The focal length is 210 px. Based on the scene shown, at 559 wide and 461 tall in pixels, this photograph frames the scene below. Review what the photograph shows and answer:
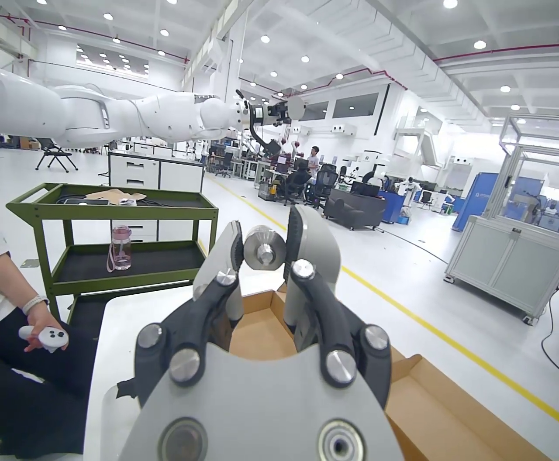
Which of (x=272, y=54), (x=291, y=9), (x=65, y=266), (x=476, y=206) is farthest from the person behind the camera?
(x=272, y=54)

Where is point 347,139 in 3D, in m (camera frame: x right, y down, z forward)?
(2.267, -2.482, 6.208)

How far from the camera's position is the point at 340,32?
351.8cm

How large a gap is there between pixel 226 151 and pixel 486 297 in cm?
601.2

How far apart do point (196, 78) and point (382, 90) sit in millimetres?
5589

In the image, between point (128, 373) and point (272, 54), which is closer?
point (128, 373)

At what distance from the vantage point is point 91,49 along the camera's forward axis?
5.666m

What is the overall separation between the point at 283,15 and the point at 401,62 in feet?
7.967

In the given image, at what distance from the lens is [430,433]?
0.325 m

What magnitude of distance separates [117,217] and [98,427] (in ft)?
2.163

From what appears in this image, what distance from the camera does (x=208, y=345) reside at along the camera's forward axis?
0.064 metres

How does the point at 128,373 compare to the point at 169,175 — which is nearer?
the point at 128,373

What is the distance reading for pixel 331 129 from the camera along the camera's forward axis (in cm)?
646.9

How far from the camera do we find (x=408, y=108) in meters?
5.384

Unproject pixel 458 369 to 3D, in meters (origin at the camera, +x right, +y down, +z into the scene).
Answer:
(1.147, 0.905, 1.163)

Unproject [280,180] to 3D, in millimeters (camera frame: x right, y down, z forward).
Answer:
(164, -959, 4829)

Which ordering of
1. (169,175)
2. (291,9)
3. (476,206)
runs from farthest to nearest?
(476,206) → (291,9) → (169,175)

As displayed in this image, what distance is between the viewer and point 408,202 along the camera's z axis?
14.988 feet

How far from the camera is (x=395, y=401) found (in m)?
0.377

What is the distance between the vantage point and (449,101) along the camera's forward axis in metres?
4.500

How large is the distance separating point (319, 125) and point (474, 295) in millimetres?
6113

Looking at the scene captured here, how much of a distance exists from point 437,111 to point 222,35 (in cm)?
573.1

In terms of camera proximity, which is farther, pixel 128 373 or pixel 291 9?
pixel 291 9
